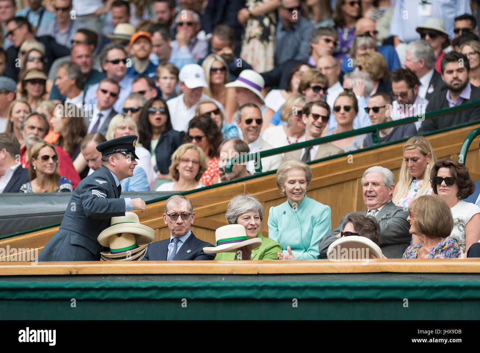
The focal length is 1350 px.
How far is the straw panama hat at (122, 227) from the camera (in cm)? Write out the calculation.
Edge pixels: (97, 236), (155, 232)
True size: about 37.6 cm
Size in pixels = sqrt((155 - 97)^2 + (236 - 232)^2) = 58 px
Distance from the camera = focal length * true size / size in pixels = 1350 * 37.6 / 58 = 875.2 cm
